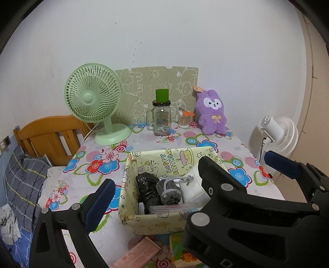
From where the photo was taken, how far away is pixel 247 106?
62.7 centimetres

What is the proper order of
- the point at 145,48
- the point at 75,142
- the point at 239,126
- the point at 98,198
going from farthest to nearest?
the point at 239,126 → the point at 75,142 → the point at 145,48 → the point at 98,198

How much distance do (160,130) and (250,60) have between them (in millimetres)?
651

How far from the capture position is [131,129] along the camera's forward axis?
1.935 ft

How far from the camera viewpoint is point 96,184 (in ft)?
1.010

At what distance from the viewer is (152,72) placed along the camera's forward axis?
0.511 m

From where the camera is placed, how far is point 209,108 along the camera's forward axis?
0.514m

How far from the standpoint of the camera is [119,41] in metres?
0.406

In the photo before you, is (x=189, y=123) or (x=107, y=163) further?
(x=189, y=123)

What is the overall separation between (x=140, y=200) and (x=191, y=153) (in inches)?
6.17

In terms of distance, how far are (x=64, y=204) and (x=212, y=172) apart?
37.6 centimetres

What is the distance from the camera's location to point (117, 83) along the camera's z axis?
0.350 meters

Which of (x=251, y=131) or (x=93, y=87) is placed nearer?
(x=93, y=87)

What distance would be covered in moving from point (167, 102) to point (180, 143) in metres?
0.167

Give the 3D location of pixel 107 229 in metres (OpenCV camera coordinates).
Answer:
(-0.126, 0.182, 0.206)

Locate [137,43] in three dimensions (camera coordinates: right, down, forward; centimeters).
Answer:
(-12.8, -44.9, 42.5)

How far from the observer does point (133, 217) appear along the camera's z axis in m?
0.148
